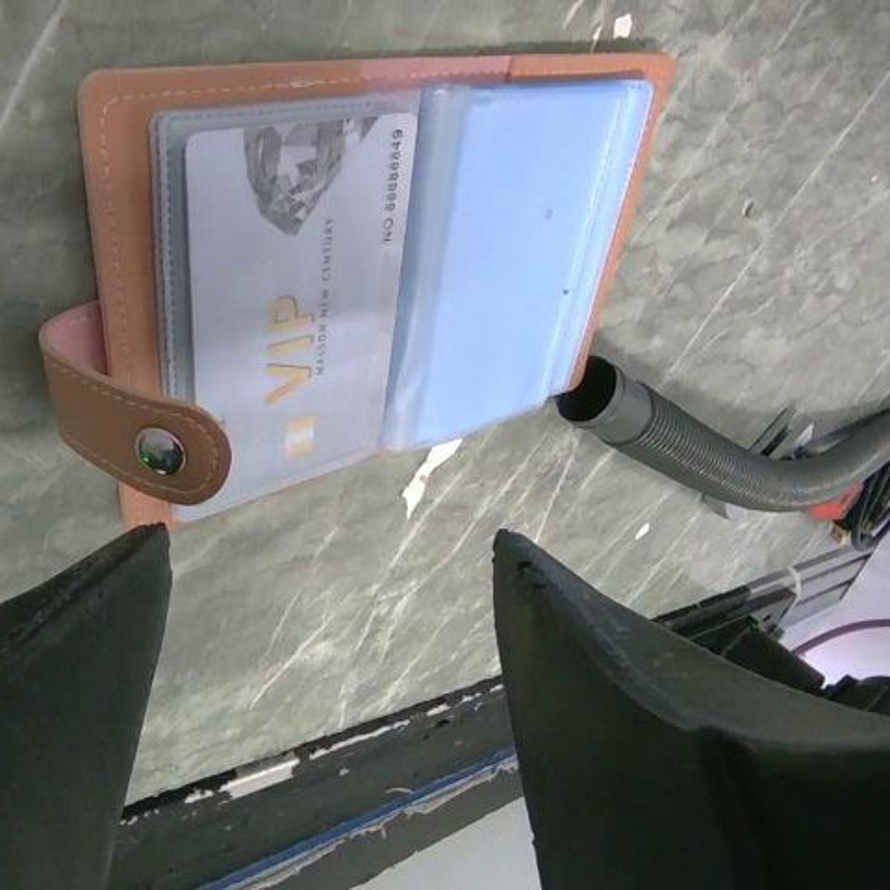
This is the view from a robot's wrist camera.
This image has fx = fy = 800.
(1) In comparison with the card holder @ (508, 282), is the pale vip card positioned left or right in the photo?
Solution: left
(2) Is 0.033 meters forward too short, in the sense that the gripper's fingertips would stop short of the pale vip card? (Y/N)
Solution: Y
